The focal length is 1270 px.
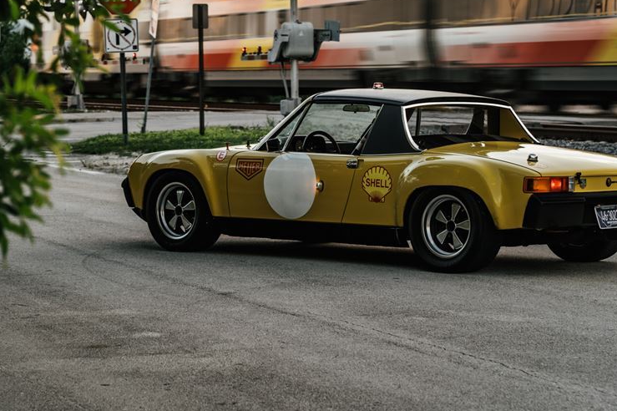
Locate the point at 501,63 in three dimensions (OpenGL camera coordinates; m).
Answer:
(4.10, 3.01, -26.78)

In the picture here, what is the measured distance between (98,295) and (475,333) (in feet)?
8.70

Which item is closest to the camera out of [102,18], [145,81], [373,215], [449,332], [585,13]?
[102,18]

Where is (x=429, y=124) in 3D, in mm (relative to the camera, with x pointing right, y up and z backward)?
(917, 610, -9568)

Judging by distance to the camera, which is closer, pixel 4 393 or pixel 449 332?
pixel 4 393

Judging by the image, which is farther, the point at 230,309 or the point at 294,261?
the point at 294,261

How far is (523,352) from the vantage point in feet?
20.8

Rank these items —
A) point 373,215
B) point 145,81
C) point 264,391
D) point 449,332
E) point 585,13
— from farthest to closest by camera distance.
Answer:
point 145,81 → point 585,13 → point 373,215 → point 449,332 → point 264,391

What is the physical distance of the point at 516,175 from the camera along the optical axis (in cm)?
848

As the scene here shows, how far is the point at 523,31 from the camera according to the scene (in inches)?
1026

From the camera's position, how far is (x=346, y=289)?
27.3 ft

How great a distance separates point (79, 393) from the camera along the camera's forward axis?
18.6 ft

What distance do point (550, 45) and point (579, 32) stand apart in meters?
0.89

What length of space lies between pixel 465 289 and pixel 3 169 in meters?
5.42

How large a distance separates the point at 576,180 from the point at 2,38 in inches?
1681

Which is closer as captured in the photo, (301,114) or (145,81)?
(301,114)

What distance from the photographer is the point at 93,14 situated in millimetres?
4489

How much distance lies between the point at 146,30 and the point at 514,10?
18619 mm

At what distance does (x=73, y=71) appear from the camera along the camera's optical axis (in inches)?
165

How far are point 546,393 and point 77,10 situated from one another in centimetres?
258

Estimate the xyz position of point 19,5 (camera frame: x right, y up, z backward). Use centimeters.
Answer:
(-94, 65, -414)

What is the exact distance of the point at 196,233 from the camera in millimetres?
10200

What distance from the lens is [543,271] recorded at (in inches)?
359
